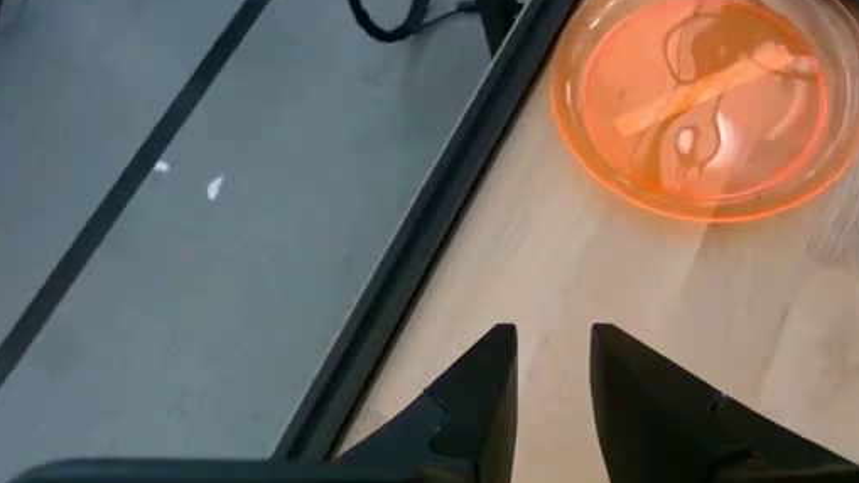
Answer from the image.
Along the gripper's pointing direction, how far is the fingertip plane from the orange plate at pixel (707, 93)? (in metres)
0.200 m
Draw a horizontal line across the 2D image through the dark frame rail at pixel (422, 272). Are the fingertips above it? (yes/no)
no
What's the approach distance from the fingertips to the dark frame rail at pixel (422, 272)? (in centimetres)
15.2 cm
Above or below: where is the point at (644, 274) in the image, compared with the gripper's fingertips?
above
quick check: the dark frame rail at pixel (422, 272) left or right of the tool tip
left
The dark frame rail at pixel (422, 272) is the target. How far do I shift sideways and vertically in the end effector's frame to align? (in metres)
0.053 m to the left, 0.041 m down
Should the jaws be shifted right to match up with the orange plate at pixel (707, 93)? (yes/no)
yes
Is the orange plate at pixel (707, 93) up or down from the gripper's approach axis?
up
